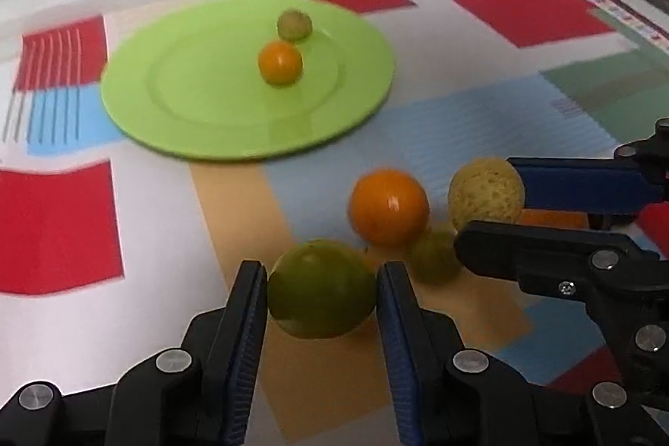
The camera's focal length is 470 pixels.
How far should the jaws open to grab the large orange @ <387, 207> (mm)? 39
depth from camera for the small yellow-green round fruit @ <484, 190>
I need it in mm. 138
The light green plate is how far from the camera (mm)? 330
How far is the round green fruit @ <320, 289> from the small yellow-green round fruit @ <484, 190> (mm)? 61
